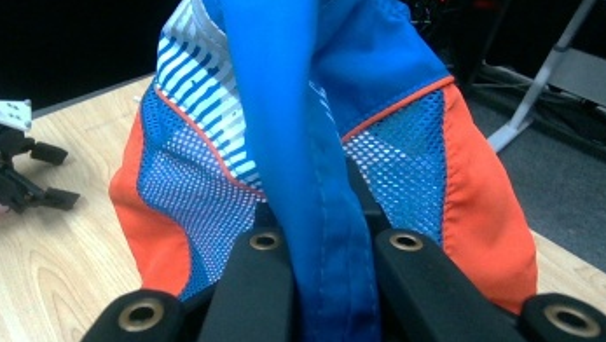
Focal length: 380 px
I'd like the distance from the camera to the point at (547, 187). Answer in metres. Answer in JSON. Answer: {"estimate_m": 1.49}
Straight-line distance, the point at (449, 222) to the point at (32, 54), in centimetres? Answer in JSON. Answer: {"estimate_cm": 127}
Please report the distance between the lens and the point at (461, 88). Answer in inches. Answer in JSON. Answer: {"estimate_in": 78}
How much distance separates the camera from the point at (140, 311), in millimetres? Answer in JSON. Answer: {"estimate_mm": 60}
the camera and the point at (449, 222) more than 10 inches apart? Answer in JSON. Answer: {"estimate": false}
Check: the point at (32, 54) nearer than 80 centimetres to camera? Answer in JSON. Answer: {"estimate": false}
